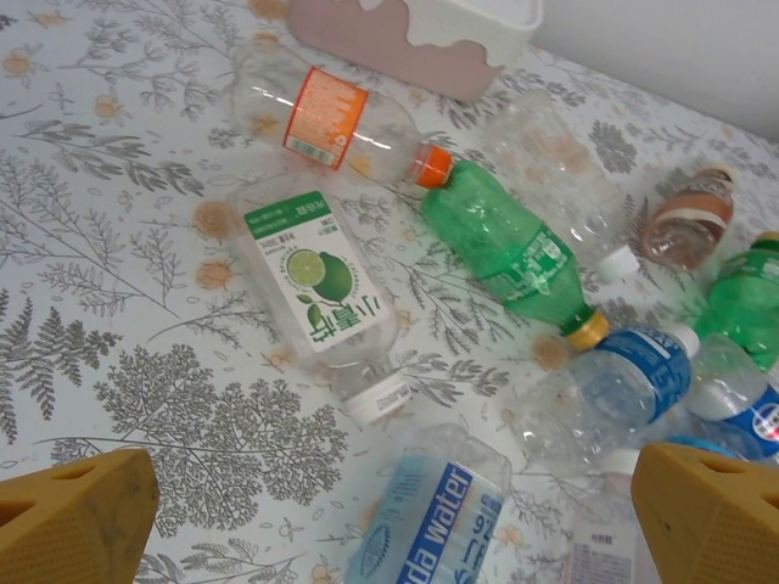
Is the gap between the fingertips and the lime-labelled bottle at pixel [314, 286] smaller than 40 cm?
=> Yes
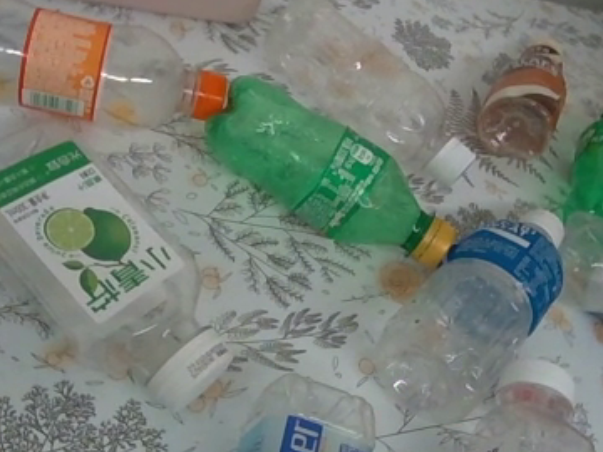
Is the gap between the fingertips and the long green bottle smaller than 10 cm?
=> No
